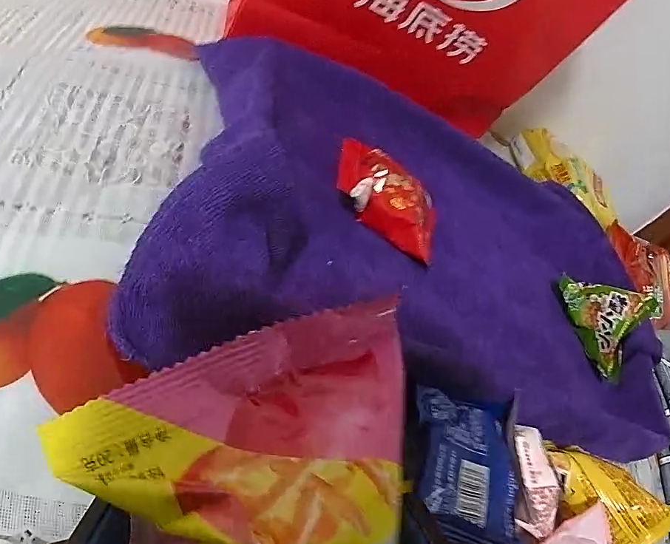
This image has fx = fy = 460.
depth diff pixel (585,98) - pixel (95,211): 30.2 cm
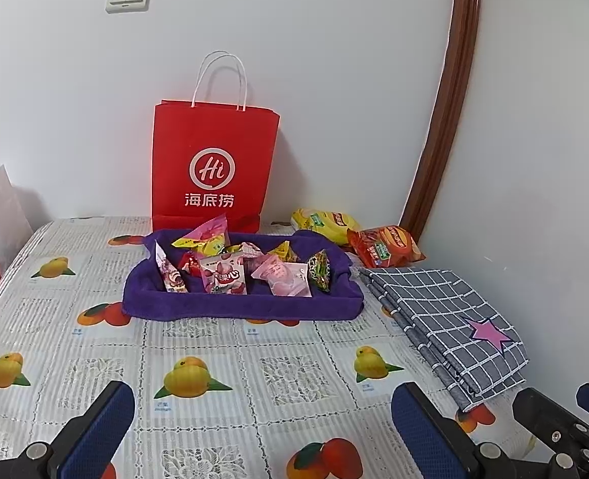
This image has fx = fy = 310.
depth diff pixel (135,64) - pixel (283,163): -22.3 cm
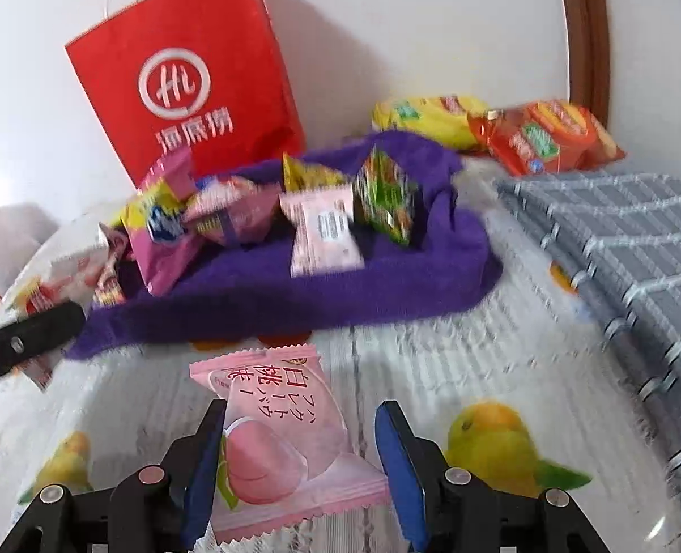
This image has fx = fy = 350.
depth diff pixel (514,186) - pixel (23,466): 11.3 cm
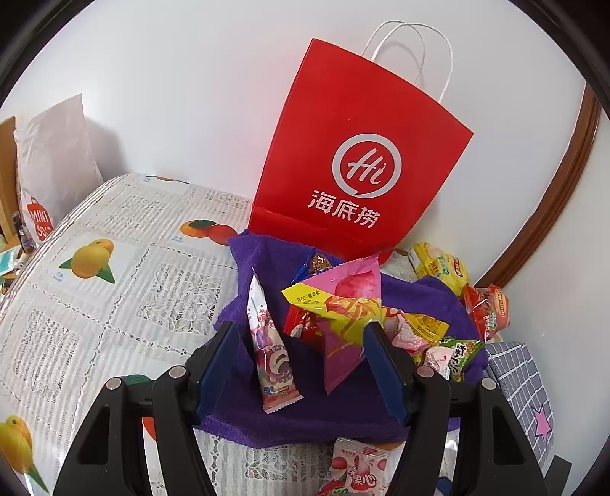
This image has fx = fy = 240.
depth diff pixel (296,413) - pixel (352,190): -10.4 cm
